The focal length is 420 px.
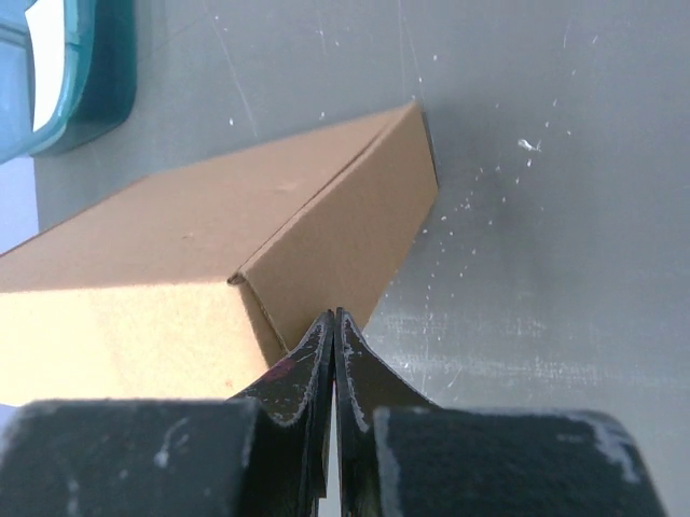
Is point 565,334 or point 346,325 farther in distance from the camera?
point 565,334

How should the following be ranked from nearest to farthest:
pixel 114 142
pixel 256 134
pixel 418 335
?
pixel 418 335 < pixel 256 134 < pixel 114 142

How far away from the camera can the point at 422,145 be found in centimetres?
26.5

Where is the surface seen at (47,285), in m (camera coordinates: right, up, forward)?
(-0.122, -0.010, 0.171)

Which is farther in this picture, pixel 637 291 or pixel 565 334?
pixel 565 334

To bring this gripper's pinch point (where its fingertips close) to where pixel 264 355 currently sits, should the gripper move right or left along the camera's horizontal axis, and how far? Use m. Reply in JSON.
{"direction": "left", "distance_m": 0.021}

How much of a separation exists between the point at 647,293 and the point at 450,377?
0.401ft

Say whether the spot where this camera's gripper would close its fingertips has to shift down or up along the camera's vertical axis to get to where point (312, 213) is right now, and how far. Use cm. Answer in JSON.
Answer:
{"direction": "up", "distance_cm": 3.8}

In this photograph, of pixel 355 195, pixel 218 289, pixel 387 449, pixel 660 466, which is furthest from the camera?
pixel 660 466

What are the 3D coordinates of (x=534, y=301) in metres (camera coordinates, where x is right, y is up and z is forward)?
(0.110, -0.023, 0.244)

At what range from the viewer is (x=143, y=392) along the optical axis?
163 mm

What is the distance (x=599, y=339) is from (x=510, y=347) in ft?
0.157

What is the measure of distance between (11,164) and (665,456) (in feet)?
3.059

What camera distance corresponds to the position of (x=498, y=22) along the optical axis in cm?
25.1

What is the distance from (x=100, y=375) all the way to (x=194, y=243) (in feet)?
0.234

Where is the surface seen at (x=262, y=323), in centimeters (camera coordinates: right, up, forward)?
(-2.5, -1.9, 12.8)

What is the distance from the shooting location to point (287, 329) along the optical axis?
5.40 inches

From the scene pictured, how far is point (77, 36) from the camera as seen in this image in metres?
0.421

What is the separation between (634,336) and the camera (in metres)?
0.215

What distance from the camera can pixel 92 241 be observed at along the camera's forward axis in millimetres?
217

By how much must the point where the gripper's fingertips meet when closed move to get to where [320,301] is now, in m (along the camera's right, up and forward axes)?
(-0.005, 0.006, 0.006)

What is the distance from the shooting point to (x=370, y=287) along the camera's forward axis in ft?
0.630

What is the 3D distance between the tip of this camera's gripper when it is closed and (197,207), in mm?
105

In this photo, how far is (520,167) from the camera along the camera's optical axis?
0.808ft

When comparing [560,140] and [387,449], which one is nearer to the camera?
[387,449]

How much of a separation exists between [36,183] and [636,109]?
0.849 meters

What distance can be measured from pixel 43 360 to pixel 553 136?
282mm
